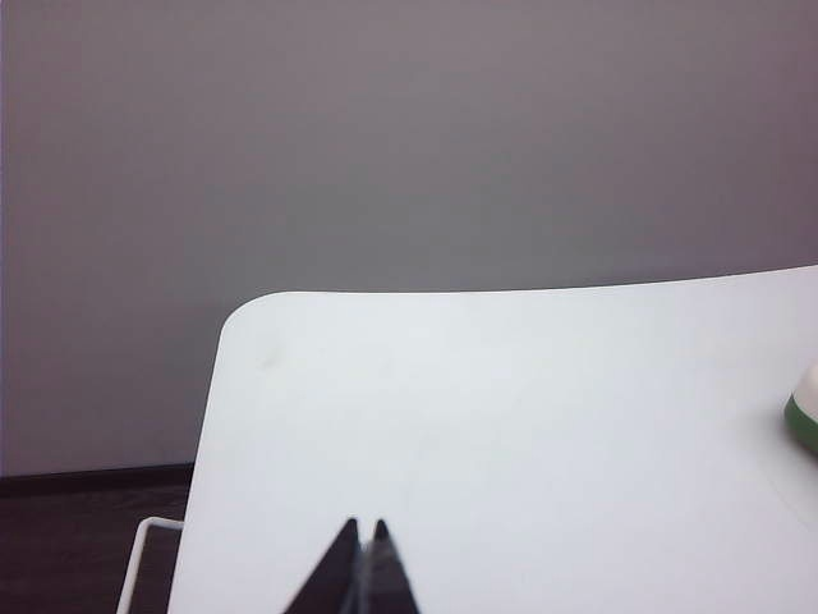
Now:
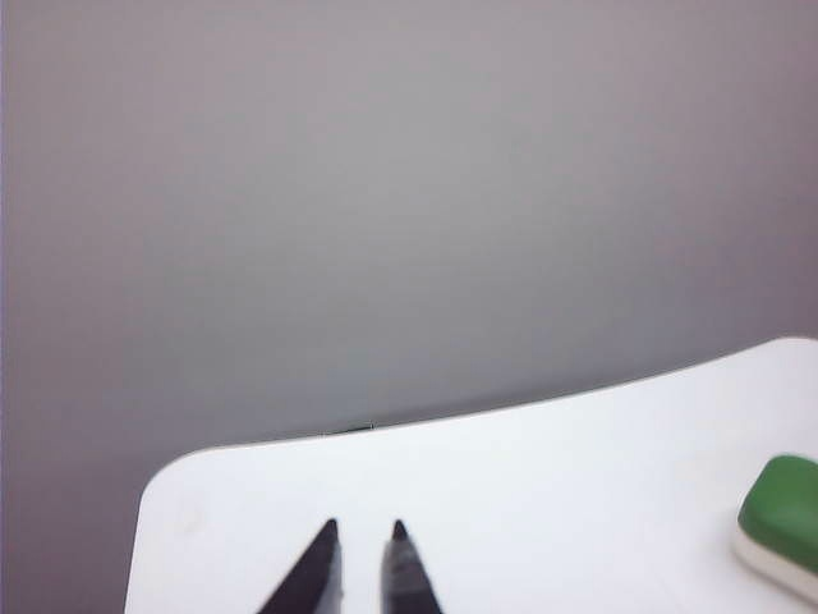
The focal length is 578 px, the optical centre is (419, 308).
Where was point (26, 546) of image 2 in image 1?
[115, 378]
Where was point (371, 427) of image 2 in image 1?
hidden
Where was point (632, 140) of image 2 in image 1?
out of view
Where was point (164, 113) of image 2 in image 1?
out of view
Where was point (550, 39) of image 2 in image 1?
out of view
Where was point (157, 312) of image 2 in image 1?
[242, 157]
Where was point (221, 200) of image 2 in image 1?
[312, 33]
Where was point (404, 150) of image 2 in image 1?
out of view
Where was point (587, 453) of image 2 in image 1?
[698, 338]
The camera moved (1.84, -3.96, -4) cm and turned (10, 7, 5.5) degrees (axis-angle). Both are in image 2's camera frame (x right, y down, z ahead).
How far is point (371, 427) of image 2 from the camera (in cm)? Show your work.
Match in image 1: hidden, so can't triangulate
Depth ≈ 90.0 cm
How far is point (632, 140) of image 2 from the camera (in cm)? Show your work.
Match in image 1: out of view, so can't triangulate
Depth ≈ 78.1 cm
